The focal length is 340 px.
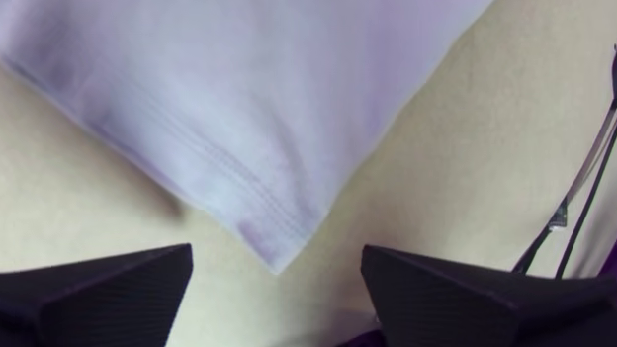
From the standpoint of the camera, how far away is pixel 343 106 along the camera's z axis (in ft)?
0.413

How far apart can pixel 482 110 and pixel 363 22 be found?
0.081m

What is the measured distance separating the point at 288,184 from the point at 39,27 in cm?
10.6

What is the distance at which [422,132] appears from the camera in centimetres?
14.5

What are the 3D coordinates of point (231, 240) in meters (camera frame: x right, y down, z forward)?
(-0.030, 0.027, 0.131)

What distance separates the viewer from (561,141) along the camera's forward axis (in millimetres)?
200

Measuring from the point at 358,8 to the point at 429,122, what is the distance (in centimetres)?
6.0

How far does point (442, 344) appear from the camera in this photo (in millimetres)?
68

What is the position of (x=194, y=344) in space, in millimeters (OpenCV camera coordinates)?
(-55, 86, 148)

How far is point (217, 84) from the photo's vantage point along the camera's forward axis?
106 millimetres

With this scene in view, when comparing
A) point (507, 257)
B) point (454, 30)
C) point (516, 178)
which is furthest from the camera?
point (507, 257)

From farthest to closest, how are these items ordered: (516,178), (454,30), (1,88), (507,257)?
(507,257) → (516,178) → (454,30) → (1,88)

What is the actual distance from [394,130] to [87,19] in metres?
0.122

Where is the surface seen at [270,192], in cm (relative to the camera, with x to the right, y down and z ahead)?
(-1.4, 0.7, 12.9)

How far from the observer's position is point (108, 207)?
0.107 meters

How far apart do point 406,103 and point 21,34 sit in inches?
5.76

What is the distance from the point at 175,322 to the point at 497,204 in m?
0.192

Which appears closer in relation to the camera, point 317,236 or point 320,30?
point 320,30

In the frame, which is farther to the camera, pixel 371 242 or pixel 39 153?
pixel 371 242

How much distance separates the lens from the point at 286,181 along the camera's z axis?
0.425ft

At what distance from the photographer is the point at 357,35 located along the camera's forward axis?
0.383ft

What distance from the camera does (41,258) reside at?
103mm

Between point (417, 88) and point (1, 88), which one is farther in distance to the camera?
point (417, 88)
